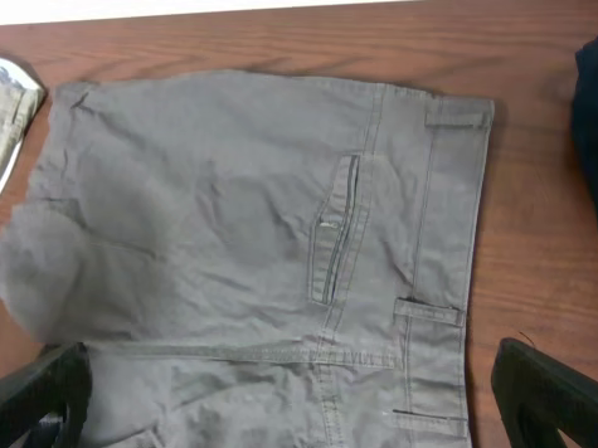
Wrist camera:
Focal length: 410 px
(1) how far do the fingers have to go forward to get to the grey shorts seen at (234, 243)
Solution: 27.5 centimetres.
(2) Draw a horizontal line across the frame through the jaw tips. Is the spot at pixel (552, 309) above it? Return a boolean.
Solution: True.
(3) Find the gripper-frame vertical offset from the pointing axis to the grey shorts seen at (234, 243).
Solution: 10.7 centimetres down.
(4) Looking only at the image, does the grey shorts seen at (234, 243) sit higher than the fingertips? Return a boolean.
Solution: True.
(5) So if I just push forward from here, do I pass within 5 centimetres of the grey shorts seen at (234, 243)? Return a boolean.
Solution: False
